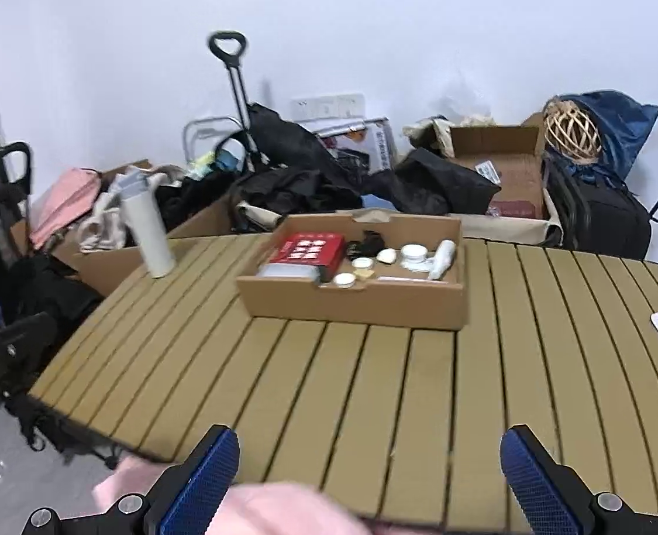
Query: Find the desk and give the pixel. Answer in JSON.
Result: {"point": [376, 388]}
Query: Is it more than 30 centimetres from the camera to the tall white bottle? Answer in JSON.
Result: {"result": true}
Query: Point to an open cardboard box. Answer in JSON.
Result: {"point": [353, 298]}
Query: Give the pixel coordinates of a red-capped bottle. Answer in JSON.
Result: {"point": null}
